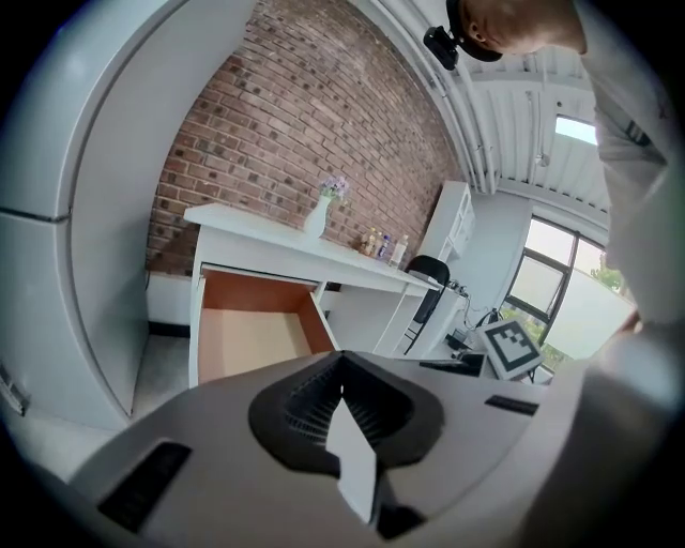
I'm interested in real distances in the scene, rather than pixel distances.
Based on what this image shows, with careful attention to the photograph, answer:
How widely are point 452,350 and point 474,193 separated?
9.064ft

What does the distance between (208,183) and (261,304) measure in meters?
0.633

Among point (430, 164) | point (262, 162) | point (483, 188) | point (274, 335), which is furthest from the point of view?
point (483, 188)

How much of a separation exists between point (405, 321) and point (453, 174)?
212.4cm

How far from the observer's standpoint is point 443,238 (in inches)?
61.12

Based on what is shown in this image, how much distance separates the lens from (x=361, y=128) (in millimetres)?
839

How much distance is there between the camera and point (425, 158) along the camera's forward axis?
131.0cm

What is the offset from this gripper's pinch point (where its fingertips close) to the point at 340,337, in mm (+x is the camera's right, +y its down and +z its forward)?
(-19, 379, 968)

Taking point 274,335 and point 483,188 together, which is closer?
point 274,335

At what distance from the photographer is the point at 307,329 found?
1.491 feet

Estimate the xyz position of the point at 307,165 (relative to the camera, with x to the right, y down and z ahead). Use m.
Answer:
(-0.188, -0.596, 0.773)

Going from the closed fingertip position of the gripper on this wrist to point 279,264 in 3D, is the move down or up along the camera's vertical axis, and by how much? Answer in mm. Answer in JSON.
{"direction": "up", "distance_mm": 77}

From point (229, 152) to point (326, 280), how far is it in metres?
0.737

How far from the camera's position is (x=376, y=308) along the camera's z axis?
2.994ft

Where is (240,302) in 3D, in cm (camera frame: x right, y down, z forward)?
(-25.7, 6.9, 36.7)

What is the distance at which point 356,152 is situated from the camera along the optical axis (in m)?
0.901

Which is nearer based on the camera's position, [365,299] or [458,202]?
[365,299]

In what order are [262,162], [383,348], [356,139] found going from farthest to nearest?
[383,348] → [356,139] → [262,162]

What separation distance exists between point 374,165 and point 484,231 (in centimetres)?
246.8

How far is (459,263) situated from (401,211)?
176.6 centimetres

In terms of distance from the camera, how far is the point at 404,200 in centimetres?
135.8

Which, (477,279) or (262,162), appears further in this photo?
(477,279)

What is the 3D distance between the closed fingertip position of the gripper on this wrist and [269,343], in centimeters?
35.1

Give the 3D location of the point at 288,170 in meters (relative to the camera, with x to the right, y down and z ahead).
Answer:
(-0.278, -0.539, 0.731)

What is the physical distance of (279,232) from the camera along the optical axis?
0.400 meters

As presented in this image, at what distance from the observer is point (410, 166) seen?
1230mm

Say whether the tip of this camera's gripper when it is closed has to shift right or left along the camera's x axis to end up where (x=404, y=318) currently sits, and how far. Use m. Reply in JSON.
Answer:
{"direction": "right", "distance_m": 0.432}
